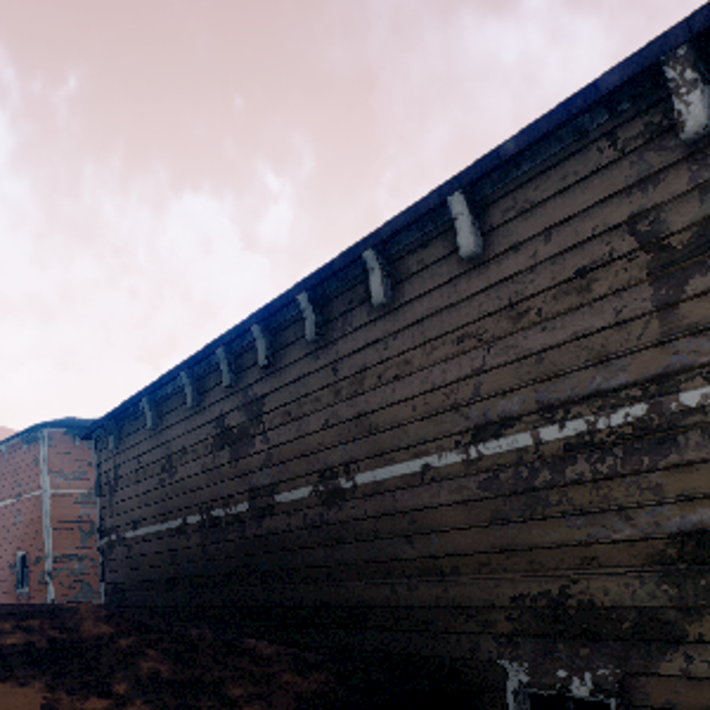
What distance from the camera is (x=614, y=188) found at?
5696mm

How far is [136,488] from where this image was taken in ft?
39.6

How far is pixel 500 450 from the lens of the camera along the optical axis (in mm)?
6131

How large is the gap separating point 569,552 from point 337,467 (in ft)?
9.22

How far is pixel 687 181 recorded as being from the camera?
531 centimetres

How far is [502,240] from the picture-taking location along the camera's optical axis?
6.41m

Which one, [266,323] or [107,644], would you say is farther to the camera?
[266,323]

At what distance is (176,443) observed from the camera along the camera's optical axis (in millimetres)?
10906

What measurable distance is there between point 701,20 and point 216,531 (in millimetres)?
7225

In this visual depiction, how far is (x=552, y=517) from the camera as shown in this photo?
224 inches

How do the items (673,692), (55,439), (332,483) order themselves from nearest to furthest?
(673,692) → (332,483) → (55,439)

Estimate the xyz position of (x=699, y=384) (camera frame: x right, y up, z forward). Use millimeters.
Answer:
(2014, -243, 5032)

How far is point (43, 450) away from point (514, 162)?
67.2 feet

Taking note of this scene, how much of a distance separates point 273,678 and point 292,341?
13.6ft

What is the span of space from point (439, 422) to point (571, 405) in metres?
1.29

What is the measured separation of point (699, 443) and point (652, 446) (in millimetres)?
298

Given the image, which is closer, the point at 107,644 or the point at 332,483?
the point at 107,644

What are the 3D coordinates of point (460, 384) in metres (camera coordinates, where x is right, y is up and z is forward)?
(0.82, -0.30, 6.58)

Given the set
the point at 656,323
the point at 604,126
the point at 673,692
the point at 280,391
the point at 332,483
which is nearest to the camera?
the point at 673,692

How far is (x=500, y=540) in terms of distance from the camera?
6.02 metres

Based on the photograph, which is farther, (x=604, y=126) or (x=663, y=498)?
(x=604, y=126)

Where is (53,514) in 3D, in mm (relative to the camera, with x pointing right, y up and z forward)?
(-9675, -5075, 22589)

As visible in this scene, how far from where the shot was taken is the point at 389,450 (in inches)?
281
